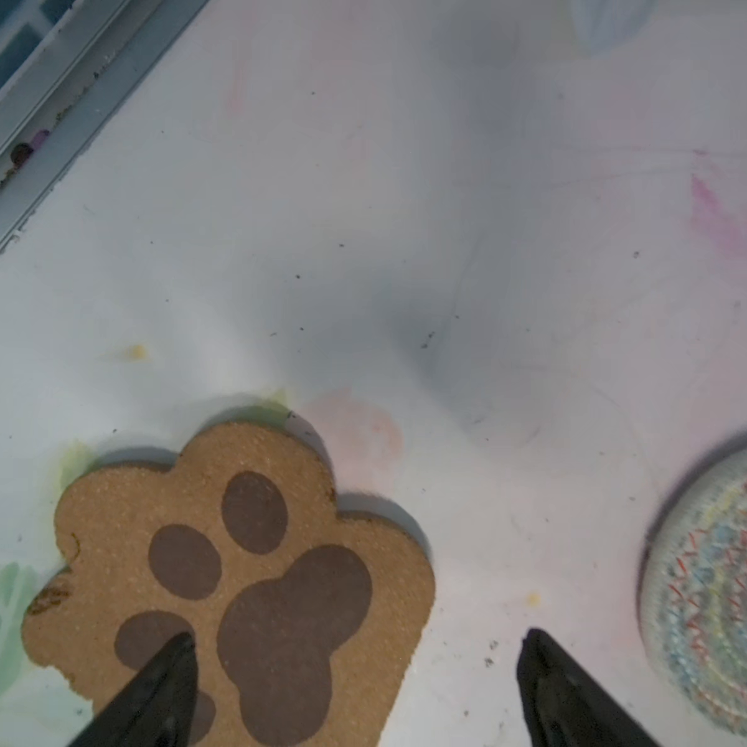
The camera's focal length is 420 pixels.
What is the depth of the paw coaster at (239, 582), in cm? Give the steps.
Real size ≈ 12.5 cm
Edge pixels: (54, 519), (413, 654)
Apparent size = √((413 − 54)² + (654 − 519)²) = 384 px
Distance from the camera = focal length × real size ÷ apparent size = 420 × 12.5 ÷ 384 = 13.7 cm
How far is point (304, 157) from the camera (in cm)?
12.9
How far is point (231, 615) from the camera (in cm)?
14.2
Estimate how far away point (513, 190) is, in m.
0.136
